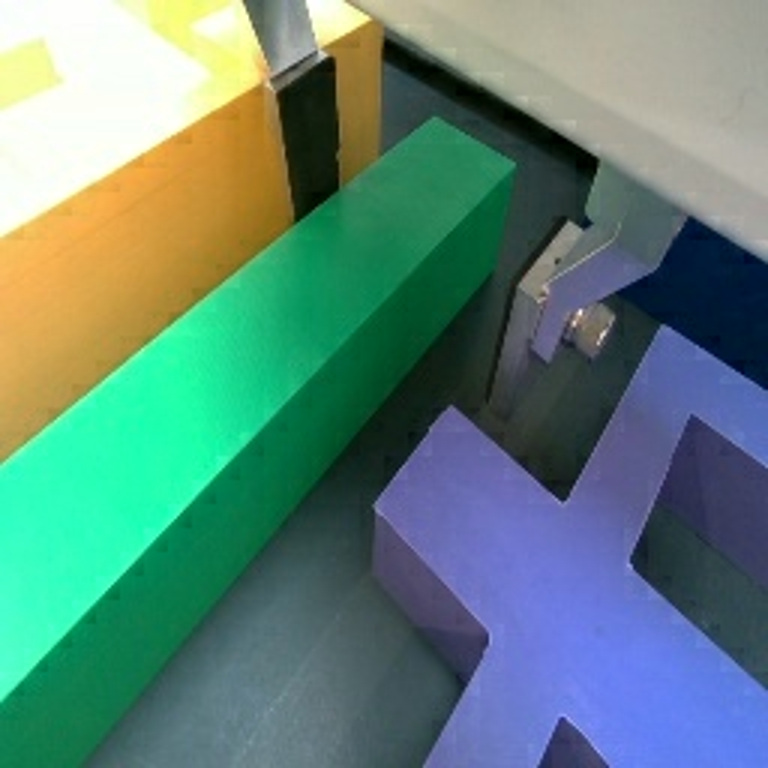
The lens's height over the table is 0.127 m.
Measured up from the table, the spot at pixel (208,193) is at 0.034 m.
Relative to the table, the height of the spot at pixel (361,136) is 0.019 m.
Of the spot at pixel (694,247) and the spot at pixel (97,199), the spot at pixel (694,247) is lower.
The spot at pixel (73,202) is 0.051 m above the table.
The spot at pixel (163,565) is 0.029 m above the table.
